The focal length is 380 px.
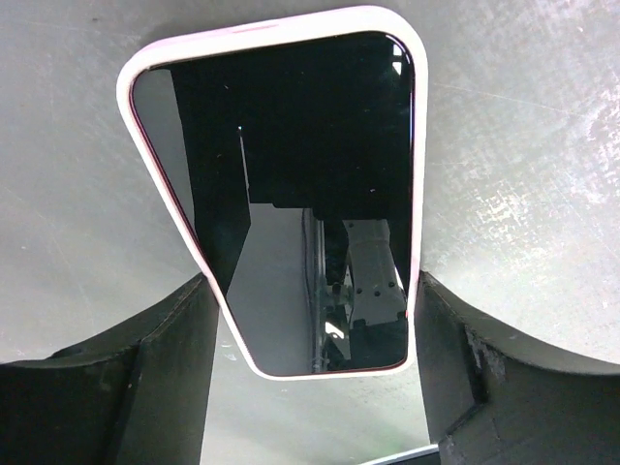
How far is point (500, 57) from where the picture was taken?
0.313ft

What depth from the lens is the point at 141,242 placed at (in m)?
0.138

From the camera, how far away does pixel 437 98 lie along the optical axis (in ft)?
0.336

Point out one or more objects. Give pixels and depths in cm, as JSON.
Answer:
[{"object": "cased phone", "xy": [282, 174], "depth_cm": 11.2}]

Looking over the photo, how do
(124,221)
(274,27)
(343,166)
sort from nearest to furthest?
(274,27)
(343,166)
(124,221)

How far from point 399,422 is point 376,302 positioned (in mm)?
148

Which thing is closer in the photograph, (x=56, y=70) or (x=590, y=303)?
(x=56, y=70)

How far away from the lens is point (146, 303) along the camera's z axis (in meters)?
0.162

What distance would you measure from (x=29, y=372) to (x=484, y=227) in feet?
0.432

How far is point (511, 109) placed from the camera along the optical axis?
10.5 cm

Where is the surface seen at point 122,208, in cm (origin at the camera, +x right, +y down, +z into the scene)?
(-6.5, -0.8, 12.7)

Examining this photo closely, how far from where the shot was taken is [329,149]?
0.107 metres

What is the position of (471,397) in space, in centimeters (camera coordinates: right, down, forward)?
(3.6, 3.8, 8.7)

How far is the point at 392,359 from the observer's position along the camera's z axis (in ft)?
0.548

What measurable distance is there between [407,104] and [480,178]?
0.130 feet

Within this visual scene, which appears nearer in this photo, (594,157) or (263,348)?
(594,157)

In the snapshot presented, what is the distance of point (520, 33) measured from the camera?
9.2 cm

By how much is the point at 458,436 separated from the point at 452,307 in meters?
0.033
